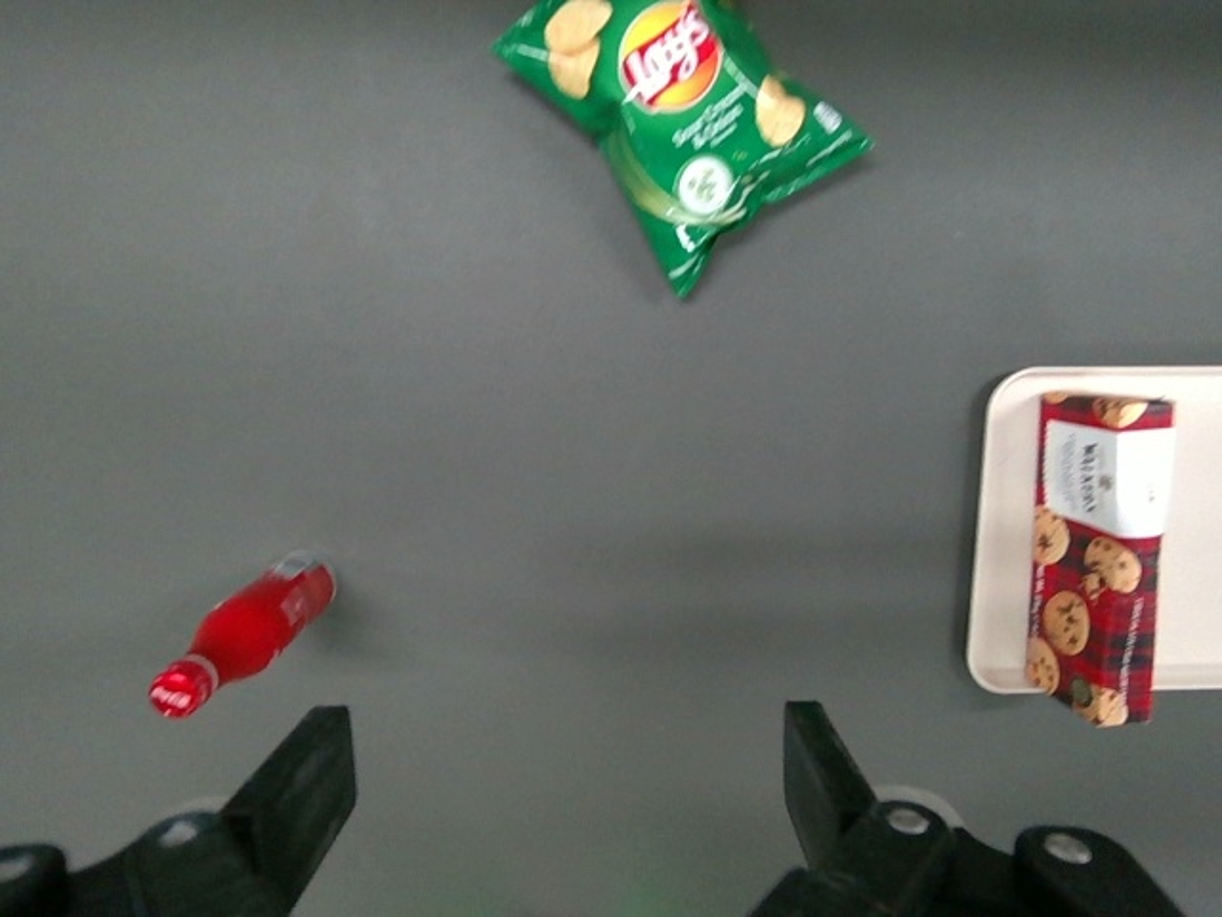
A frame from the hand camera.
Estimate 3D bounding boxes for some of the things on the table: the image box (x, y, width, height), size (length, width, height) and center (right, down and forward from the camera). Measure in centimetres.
1. red soda bottle: [149, 552, 187, 166]; [4.7, 4.0, 18.3]; [-22.8, 10.2, 48.2] cm

